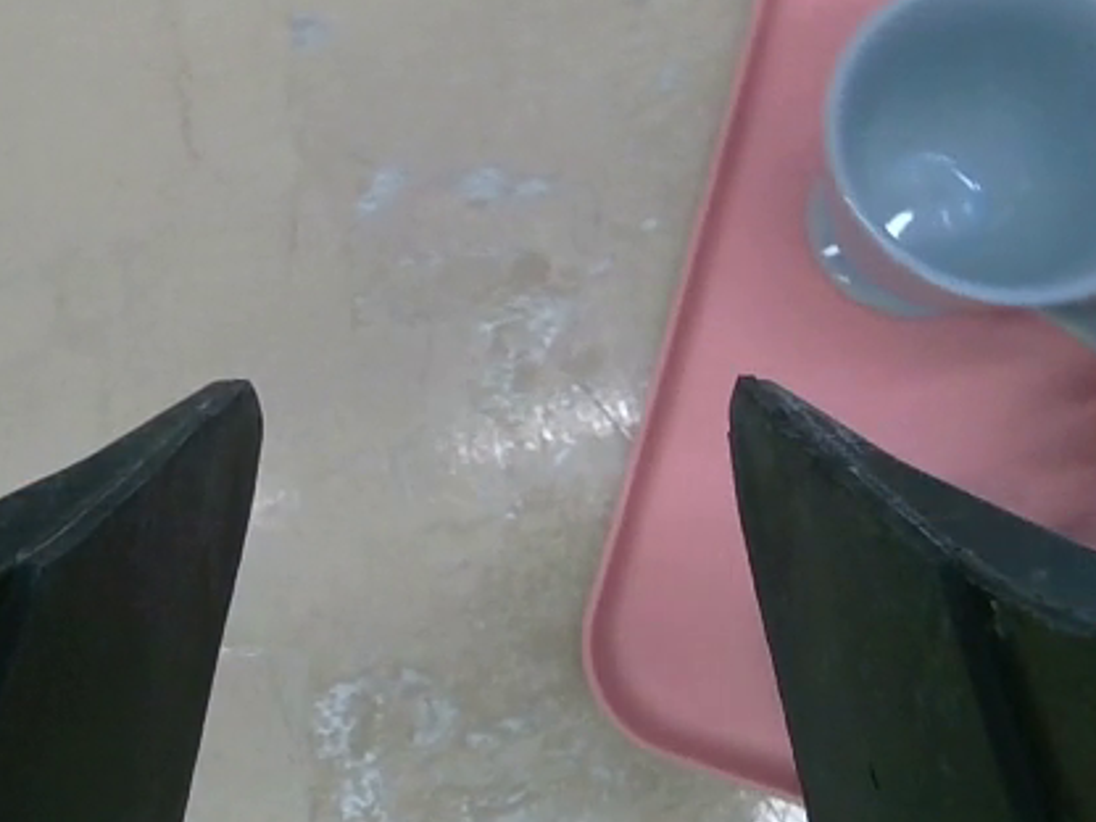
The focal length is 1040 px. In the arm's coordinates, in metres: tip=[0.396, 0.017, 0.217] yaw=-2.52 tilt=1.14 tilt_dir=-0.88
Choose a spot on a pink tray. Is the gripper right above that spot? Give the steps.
Pink tray: at (989, 401)
Spot straight below the gripper: (589, 490)
Gap right in the image ≈ 0.127 m
Gap up in the image ≈ 0.026 m
Image right, in the arm's axes = (cos(yaw), sin(yaw)) = (cos(-2.52), sin(-2.52)) = (-0.813, -0.582)
Image up, in the arm's axes = (-sin(yaw), cos(yaw)) = (0.582, -0.813)
Move = gap right × image right + gap up × image up = 0.127 × (-0.813, -0.582) + 0.026 × (0.582, -0.813) = (-0.088, -0.095) m
Target = tip + move = (0.396, 0.017) + (-0.088, -0.095) = (0.308, -0.078) m
Distance to move = √((-0.088)² + (-0.095)²) = 0.129 m
Lined up (within 0.02 m)? 0.129 ≥ 0.02, so no
